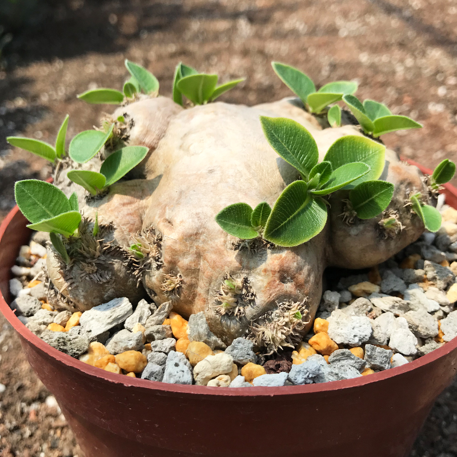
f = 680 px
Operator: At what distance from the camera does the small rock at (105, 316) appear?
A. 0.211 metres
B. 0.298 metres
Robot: A
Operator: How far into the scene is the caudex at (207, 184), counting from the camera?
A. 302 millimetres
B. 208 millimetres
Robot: B
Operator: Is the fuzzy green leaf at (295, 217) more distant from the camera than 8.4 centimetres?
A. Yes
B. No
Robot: A
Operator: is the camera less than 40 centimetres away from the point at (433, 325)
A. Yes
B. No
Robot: A
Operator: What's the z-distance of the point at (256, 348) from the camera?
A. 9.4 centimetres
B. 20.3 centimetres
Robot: B
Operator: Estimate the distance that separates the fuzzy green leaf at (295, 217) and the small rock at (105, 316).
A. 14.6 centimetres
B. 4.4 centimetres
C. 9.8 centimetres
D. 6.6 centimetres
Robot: D
